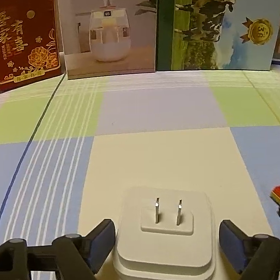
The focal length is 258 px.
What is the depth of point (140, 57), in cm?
34.7
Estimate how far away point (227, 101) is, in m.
0.316
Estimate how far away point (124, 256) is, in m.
0.132
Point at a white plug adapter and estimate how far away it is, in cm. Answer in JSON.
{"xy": [164, 240], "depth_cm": 14.0}
